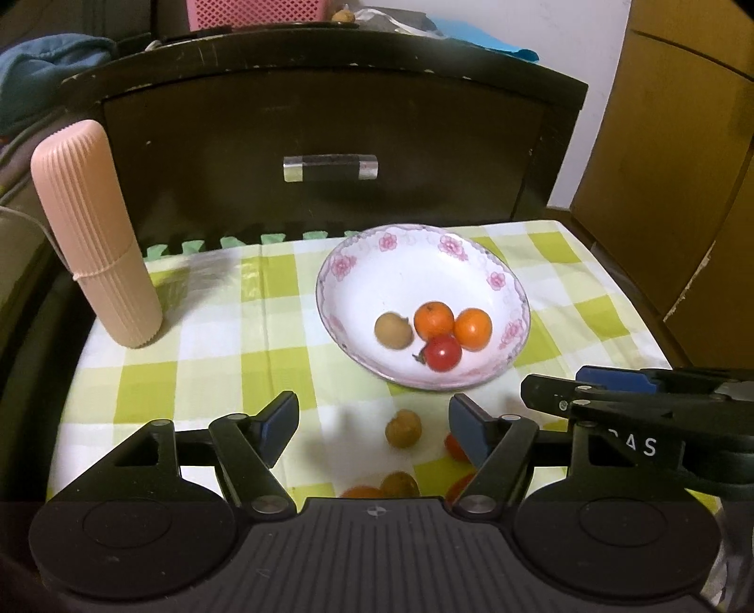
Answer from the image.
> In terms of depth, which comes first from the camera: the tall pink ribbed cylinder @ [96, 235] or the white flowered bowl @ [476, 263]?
the tall pink ribbed cylinder
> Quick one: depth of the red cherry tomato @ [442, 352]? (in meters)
0.258 m
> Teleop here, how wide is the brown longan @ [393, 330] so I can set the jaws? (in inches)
1.1 in
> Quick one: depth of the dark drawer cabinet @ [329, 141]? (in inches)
11.9 in
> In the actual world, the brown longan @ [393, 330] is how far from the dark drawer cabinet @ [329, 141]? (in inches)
7.4 in
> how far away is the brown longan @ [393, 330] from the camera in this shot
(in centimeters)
26.6 cm
